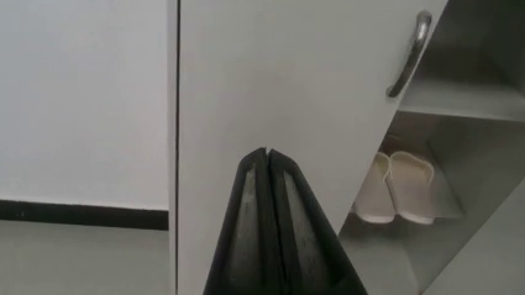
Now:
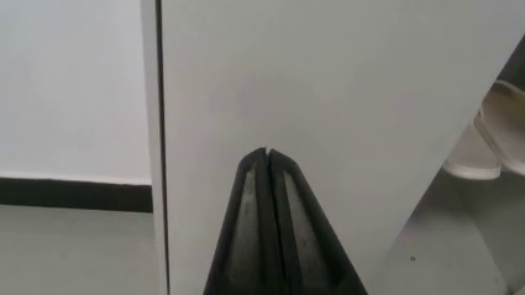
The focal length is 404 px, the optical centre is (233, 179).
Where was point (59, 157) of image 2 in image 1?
[94, 189]
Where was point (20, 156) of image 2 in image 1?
[64, 188]
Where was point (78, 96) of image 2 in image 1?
[112, 149]
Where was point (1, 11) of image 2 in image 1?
[63, 96]
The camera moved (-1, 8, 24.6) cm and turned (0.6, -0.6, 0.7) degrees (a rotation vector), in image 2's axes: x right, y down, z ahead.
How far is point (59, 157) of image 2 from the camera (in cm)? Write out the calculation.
Match in image 1: (94, 189)
Lens distortion: small
Without the rotation = (94, 189) rotated by (-0.6, 0.6, -0.7) degrees = (99, 195)
Parallax in x = 99 - 59 = 40 px
Pixels from centre = 99 - 233 = -134 px
Depth = (focal length * move right - pixels from centre * move ahead) / parallax = (404 * (-1) - (-134) * 24.6) / 40 = (-404 - (-3296.4)) / 40 = 2892.4 / 40 = 72.3 cm
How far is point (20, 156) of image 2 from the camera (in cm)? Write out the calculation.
Match in image 1: (64, 188)
Lens distortion: small
Without the rotation = (64, 188) rotated by (-0.6, 0.6, -0.7) degrees = (69, 194)
Parallax in x = 69 - 20 = 49 px
Pixels from centre = 69 - 233 = -164 px
Depth = (focal length * move right - pixels from centre * move ahead) / parallax = (404 * (-1) - (-164) * 24.6) / 49 = (-404 - (-4034.4)) / 49 = 3630.4 / 49 = 74.1 cm
